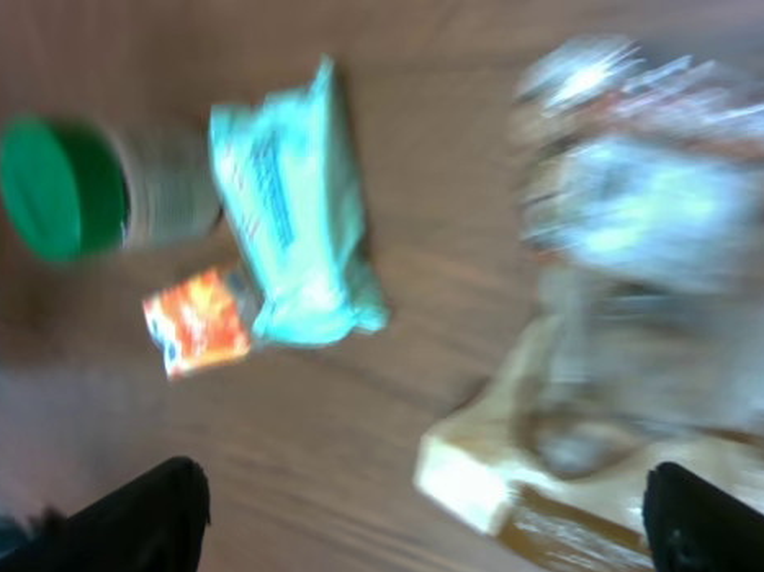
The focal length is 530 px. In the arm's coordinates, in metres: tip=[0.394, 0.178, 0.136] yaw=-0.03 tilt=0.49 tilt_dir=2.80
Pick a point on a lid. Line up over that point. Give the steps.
Lid: pixel (61, 177)
Spot straight below the gripper: (589, 291)
Error right in the picture ≈ -0.216 m
Error up in the picture ≈ 0.045 m
Picture right, in the arm's axes = (cos(yaw), sin(yaw)) = (cos(-0.03), sin(-0.03)) = (1.000, -0.030)
Picture up, in the arm's axes = (-sin(yaw), cos(yaw)) = (0.030, 1.000)
Move = error right · picture right + error up · picture up = -0.216 · (1.000, -0.030) + 0.045 · (0.030, 1.000) = (-0.215, 0.051) m
Goal = tip + move = (0.394, 0.178) + (-0.215, 0.051) = (0.179, 0.229) m
Length of the move = √((-0.215)² + 0.051²) = 0.221 m
Lined up before moving (within 0.02 m)? 0.221 ≥ 0.02, so no
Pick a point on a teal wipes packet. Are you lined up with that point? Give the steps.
Teal wipes packet: pixel (282, 154)
Spot straight below the gripper: (589, 291)
Error right in the picture ≈ -0.136 m
Error up in the picture ≈ 0.054 m
Picture right, in the arm's axes = (cos(yaw), sin(yaw)) = (cos(-0.03), sin(-0.03)) = (1.000, -0.030)
Picture up, in the arm's axes = (-sin(yaw), cos(yaw)) = (0.030, 1.000)
Move = error right · picture right + error up · picture up = -0.136 · (1.000, -0.030) + 0.054 · (0.030, 1.000) = (-0.134, 0.058) m
Goal = tip + move = (0.394, 0.178) + (-0.134, 0.058) = (0.260, 0.236) m
Length of the move = √((-0.134)² + 0.058²) = 0.146 m
Lined up (within 0.02 m)? 0.146 ≥ 0.02, so no
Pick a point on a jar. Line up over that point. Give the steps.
Jar: pixel (108, 188)
Spot straight below the gripper: (589, 291)
Error right in the picture ≈ -0.205 m
Error up in the picture ≈ 0.039 m
Picture right, in the arm's axes = (cos(yaw), sin(yaw)) = (cos(-0.03), sin(-0.03)) = (1.000, -0.030)
Picture up, in the arm's axes = (-sin(yaw), cos(yaw)) = (0.030, 1.000)
Move = error right · picture right + error up · picture up = -0.205 · (1.000, -0.030) + 0.039 · (0.030, 1.000) = (-0.204, 0.045) m
Goal = tip + move = (0.394, 0.178) + (-0.204, 0.045) = (0.190, 0.223) m
Length of the move = √((-0.204)² + 0.045²) = 0.209 m
Lined up before moving (within 0.02 m)? 0.209 ≥ 0.02, so no
